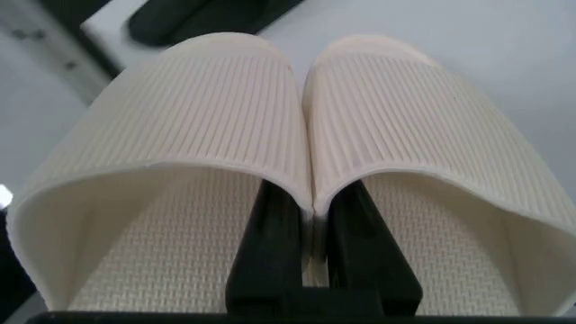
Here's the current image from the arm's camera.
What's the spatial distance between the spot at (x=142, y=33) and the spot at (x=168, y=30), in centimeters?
~4 centimeters
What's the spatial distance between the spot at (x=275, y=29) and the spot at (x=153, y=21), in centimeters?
~17 centimeters
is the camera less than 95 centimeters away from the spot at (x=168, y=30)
Yep
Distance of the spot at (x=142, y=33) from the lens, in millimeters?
~407 millimeters
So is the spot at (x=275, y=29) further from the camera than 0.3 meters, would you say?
Yep
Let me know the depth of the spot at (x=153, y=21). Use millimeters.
~409 millimeters
